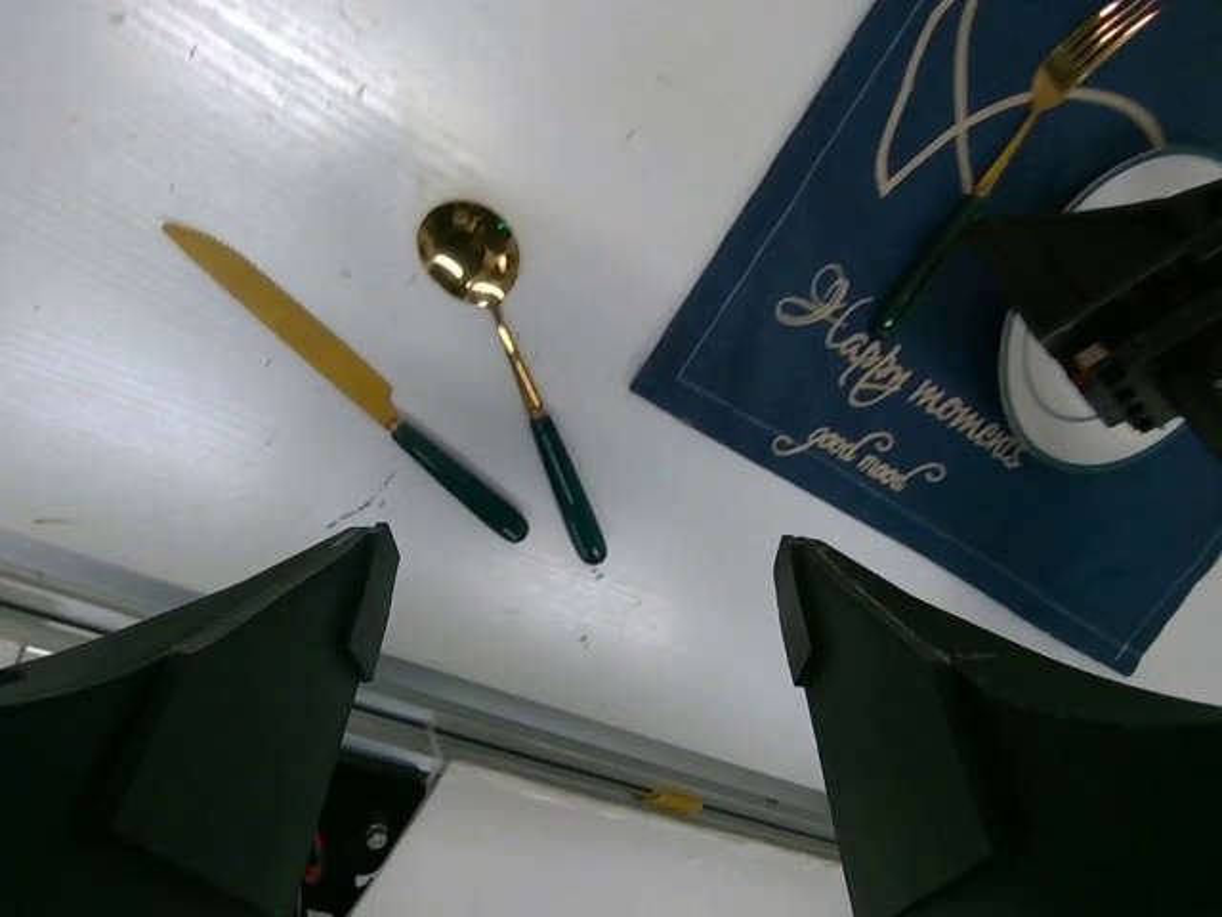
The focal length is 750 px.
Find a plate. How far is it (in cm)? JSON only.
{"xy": [1051, 415], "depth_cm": 43.7}
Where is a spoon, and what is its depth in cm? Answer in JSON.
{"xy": [468, 247], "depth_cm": 31.4}
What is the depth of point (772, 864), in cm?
51.3
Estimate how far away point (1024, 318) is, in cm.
29.5
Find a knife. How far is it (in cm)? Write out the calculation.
Position in the image: (243, 281)
Endpoints: (184, 225), (526, 533)
Size in the image = sqrt((526 - 184)^2 + (533 - 225)^2) = 460 px
Physical size ≈ 19.2 cm
Distance from the camera = focal length * physical size / size in the image = 750 * 19.2 / 460 = 31.3 cm
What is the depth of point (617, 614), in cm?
40.8
